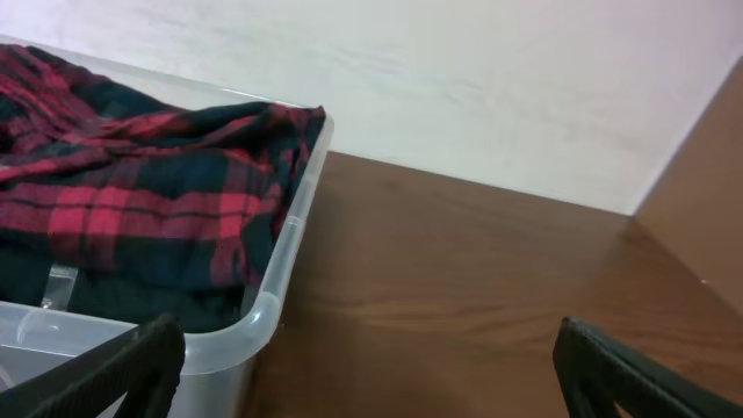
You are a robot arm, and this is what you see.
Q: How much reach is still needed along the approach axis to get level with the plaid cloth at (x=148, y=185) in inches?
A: 4.8 inches.
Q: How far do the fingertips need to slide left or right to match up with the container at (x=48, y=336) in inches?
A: 4.0 inches left.
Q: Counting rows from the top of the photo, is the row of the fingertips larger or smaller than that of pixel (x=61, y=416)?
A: Smaller.
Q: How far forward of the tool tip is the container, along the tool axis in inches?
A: 0.7 inches.
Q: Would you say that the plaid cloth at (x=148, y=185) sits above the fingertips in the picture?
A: Yes.
